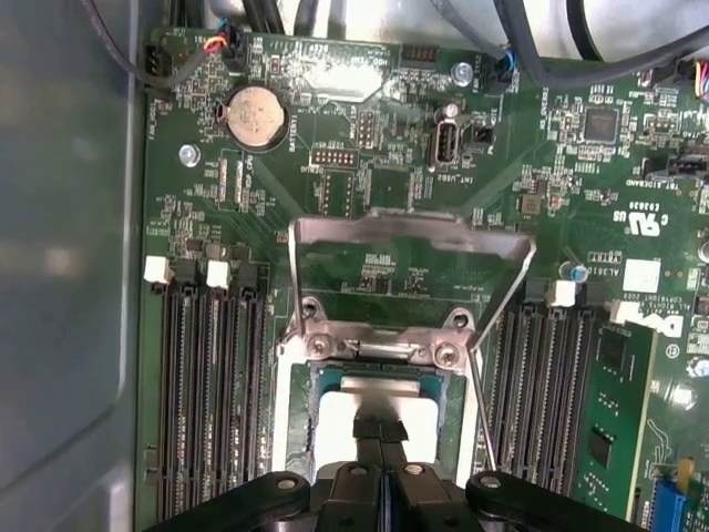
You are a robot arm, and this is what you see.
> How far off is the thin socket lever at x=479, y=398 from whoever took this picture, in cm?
16.6 cm
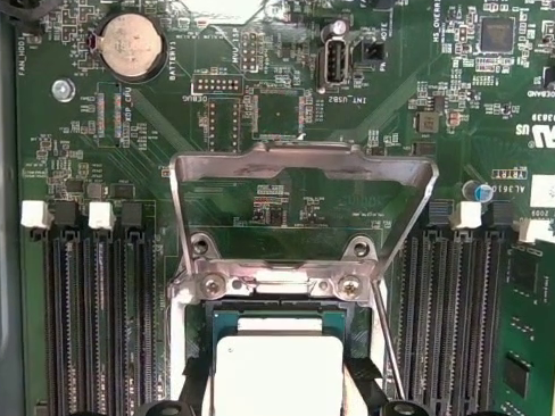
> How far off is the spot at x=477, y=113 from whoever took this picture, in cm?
16.0 cm
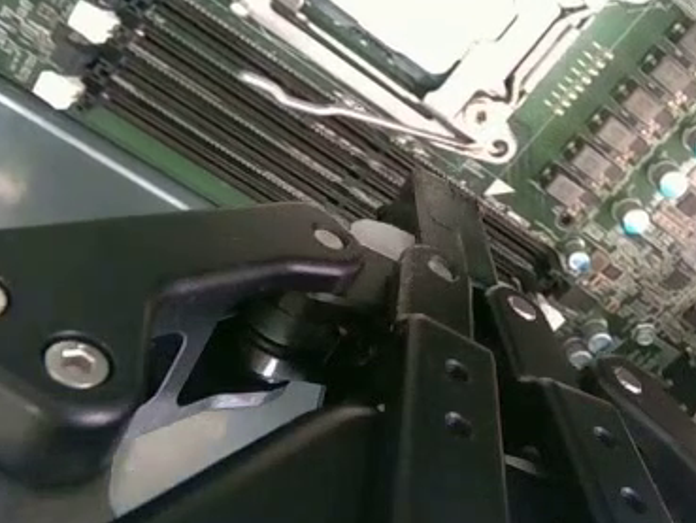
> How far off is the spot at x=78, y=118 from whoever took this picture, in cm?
21.1 cm
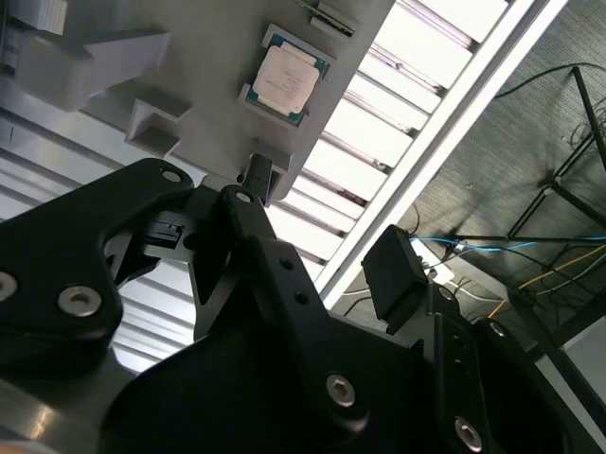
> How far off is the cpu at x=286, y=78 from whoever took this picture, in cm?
28.9 cm
